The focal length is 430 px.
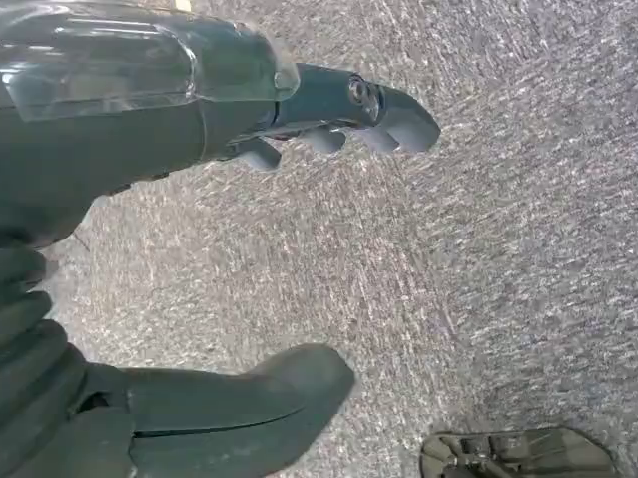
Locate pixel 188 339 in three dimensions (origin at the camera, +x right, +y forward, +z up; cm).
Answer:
(-25.4, 84.9, -19.7)

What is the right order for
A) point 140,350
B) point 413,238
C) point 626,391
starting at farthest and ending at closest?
1. point 140,350
2. point 413,238
3. point 626,391

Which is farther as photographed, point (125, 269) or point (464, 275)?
point (125, 269)

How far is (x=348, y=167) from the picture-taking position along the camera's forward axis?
2.276ft

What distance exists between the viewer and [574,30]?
53.0 centimetres

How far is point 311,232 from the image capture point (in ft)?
2.355

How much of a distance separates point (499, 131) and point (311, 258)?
0.345m

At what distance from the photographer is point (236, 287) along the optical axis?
79.4cm

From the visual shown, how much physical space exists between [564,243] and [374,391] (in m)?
0.326

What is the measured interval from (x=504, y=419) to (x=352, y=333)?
23.7 cm

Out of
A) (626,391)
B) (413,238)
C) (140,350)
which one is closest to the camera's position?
(626,391)

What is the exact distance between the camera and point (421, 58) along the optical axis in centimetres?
65.0

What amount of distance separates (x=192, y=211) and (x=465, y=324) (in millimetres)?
588

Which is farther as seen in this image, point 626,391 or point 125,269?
point 125,269

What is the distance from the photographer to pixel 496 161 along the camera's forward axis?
563 mm

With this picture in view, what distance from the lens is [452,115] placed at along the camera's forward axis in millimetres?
608

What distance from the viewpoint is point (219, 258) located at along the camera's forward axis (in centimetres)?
83.0

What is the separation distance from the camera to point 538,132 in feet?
1.763

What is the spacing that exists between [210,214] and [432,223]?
1.495 ft

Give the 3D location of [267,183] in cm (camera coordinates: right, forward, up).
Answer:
(-9.3, 78.7, 10.2)

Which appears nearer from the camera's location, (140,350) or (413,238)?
(413,238)

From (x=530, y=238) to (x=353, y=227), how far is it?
10.22 inches

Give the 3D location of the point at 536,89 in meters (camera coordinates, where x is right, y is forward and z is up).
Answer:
(0.288, 0.546, 0.198)
